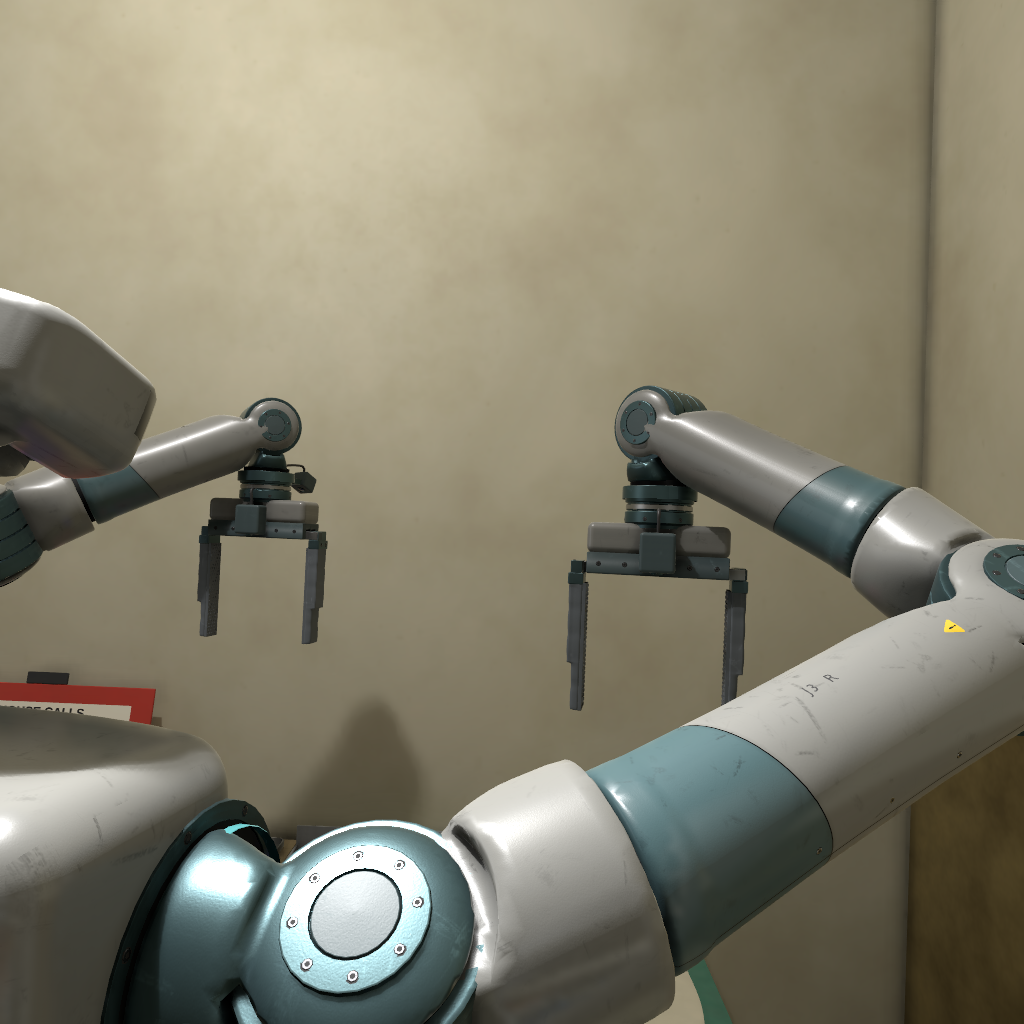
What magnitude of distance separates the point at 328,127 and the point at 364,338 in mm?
385

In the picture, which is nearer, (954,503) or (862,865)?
(954,503)

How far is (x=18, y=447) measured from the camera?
40.4 cm

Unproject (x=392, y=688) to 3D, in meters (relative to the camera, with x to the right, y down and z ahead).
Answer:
(-0.210, 0.310, 1.378)

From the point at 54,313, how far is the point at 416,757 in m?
1.132

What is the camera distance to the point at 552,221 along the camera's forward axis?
54.94 inches

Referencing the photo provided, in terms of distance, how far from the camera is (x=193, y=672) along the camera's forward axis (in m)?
1.379

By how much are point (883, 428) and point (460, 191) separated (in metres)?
0.860

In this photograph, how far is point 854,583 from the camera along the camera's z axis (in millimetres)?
573

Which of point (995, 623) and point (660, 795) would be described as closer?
point (660, 795)

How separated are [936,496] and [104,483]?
1.264 metres

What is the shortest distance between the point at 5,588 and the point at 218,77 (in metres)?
0.984

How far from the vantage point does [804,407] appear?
138.7 cm

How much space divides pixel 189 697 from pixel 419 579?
0.454 meters

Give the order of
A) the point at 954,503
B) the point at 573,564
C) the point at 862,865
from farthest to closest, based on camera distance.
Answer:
1. the point at 862,865
2. the point at 954,503
3. the point at 573,564

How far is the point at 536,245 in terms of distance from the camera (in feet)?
4.576

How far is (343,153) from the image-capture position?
4.591 ft

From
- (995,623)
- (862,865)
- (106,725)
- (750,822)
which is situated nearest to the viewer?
(750,822)

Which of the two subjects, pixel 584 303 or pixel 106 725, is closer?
pixel 106 725

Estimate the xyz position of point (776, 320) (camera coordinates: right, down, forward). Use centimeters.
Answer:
(46.9, -34.0, 139.0)

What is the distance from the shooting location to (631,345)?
1390 millimetres

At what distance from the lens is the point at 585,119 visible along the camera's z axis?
1400 millimetres

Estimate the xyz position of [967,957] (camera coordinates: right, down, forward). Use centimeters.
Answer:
(68.9, 67.4, 118.7)
